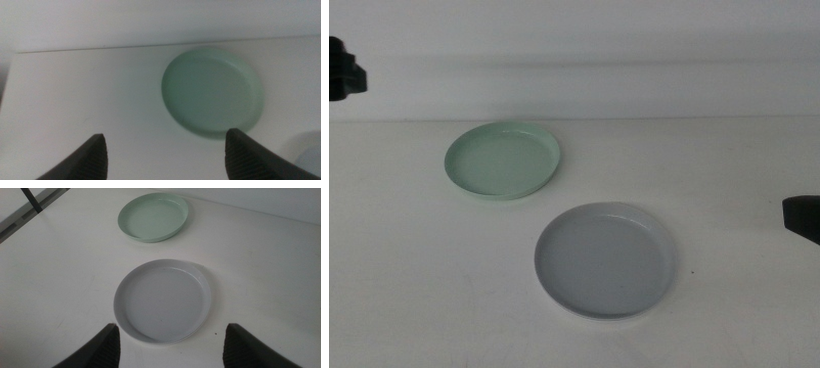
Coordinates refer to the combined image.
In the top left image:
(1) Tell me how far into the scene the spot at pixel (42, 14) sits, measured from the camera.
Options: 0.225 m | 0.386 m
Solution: 0.386 m
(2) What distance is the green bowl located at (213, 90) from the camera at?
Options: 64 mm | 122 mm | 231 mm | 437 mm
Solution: 437 mm
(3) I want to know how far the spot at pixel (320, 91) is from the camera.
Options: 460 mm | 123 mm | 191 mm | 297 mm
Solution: 460 mm
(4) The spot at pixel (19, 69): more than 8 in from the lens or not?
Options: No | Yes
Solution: Yes
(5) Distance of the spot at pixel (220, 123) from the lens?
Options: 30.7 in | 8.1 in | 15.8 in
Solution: 15.8 in
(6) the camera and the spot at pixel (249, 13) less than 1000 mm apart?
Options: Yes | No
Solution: Yes
